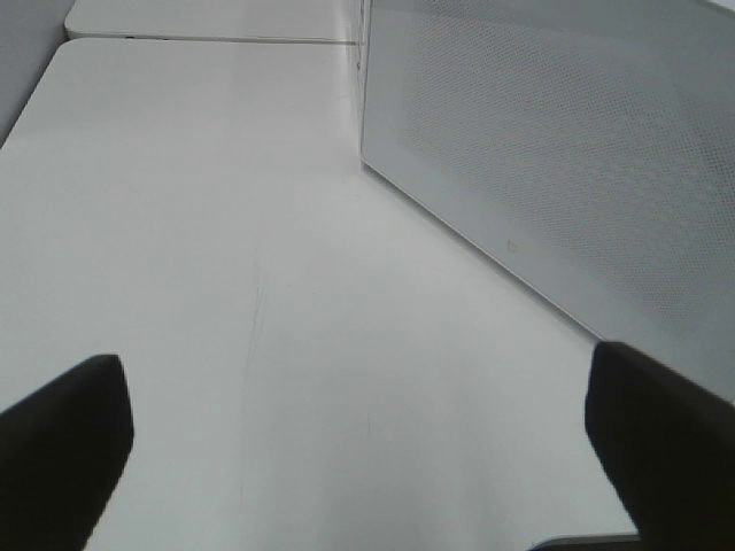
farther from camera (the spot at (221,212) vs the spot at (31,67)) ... the spot at (31,67)
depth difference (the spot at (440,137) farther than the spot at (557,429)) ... 6.4 centimeters
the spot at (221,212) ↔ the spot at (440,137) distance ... 21.0 centimeters
